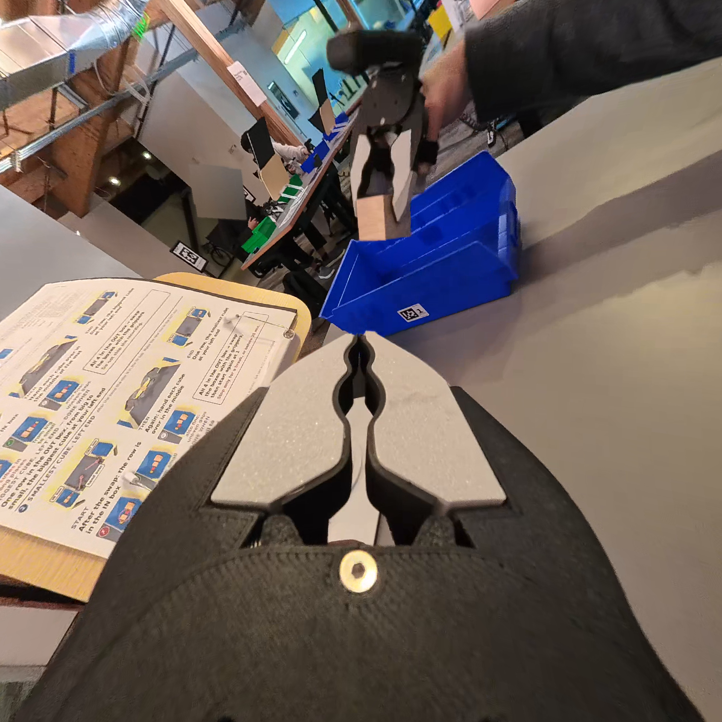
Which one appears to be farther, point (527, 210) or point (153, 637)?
point (527, 210)

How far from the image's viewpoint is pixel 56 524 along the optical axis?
0.828ft

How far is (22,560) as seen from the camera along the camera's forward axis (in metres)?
0.241

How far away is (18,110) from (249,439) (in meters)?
6.063

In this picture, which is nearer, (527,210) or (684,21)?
(684,21)

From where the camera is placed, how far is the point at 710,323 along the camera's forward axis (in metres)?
0.239

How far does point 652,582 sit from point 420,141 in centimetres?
43.0

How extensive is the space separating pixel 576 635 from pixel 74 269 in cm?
508.4

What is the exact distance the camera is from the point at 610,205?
36.3 cm

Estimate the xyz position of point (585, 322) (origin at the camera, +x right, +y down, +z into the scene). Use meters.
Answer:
(0.228, -0.040, 0.308)

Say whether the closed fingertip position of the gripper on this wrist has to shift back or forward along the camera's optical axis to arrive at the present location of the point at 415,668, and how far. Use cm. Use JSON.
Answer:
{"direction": "back", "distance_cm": 10.3}

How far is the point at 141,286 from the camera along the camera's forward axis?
0.400 metres

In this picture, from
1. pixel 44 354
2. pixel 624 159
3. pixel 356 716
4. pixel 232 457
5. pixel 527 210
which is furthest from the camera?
pixel 527 210

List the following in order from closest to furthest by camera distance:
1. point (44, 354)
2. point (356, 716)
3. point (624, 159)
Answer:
point (356, 716) → point (44, 354) → point (624, 159)

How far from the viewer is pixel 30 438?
0.291m

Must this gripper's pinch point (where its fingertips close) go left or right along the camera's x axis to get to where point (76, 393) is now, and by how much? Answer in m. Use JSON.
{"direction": "left", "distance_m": 0.297}

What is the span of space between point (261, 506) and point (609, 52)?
457mm

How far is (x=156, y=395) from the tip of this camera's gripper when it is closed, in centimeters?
28.3

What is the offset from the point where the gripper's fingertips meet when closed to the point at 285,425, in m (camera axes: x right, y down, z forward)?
(-0.020, 0.028, -0.062)

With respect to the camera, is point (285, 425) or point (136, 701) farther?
point (285, 425)

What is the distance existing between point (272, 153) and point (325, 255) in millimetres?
1069

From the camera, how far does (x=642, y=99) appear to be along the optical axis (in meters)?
0.422

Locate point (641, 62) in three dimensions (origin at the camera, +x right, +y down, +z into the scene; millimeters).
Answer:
(258, -274, 278)

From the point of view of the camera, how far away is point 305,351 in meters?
2.483

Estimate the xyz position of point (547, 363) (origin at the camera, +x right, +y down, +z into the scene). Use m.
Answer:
(0.191, 0.003, 0.310)

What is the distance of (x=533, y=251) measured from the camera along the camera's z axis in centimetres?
40.8

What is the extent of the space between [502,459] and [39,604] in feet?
8.221
